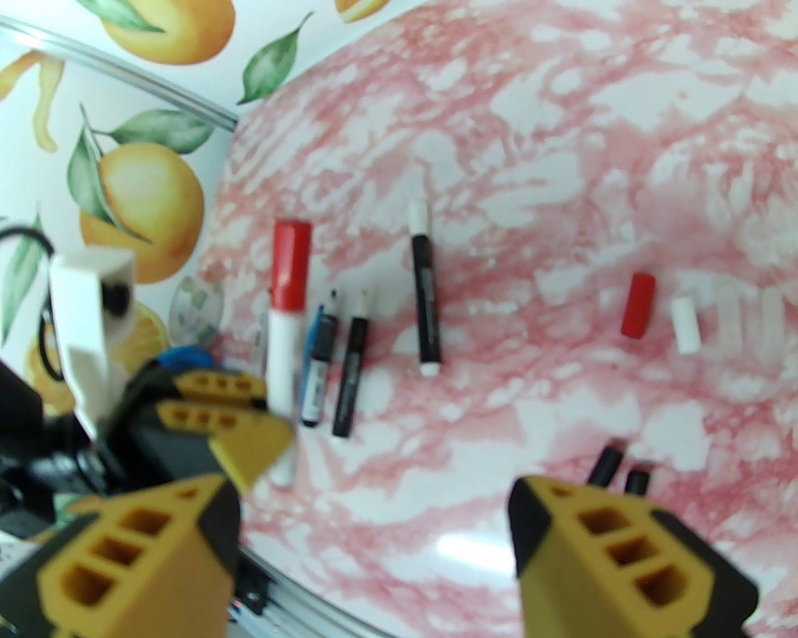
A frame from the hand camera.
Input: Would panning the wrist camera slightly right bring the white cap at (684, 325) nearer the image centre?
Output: yes
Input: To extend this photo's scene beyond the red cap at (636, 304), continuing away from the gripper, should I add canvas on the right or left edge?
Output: right
